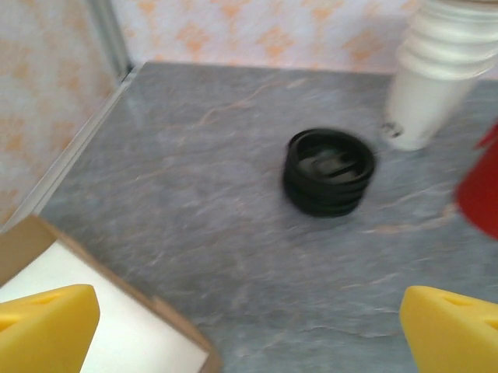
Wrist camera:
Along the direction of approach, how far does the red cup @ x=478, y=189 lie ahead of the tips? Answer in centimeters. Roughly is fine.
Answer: 20 cm
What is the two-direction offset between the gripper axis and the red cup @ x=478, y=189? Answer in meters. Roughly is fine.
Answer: right by 0.23 m, down by 0.06 m
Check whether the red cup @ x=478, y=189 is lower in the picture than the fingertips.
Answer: no
